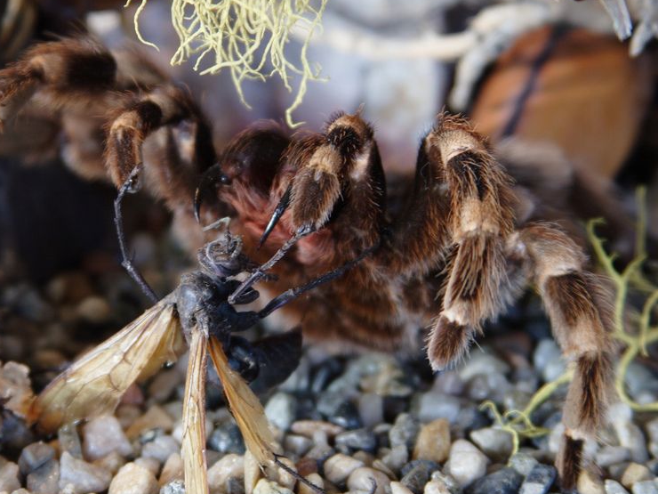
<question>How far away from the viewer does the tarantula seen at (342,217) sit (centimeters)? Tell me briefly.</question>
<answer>Measured from the camera, the tarantula seen at (342,217) is 20.8cm away.</answer>
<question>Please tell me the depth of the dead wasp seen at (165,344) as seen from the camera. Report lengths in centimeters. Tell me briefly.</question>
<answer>The distance between the lens and the dead wasp seen at (165,344) is 20.7cm.</answer>
